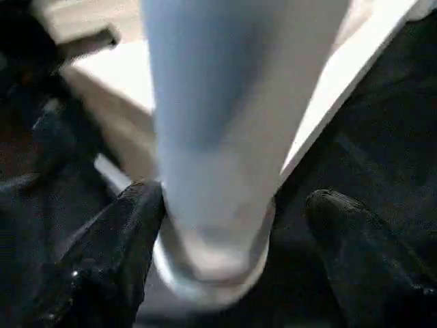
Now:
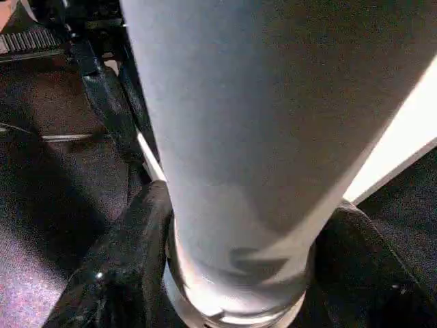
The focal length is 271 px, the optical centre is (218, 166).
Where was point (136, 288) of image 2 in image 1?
on the gripper
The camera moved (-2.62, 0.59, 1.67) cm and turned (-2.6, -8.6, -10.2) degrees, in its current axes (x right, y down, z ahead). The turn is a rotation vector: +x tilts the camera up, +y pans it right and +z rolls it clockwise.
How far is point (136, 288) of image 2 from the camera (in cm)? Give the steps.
Match in image 1: it moves with the camera, so can't triangulate
Estimated depth ≈ 6.2 cm
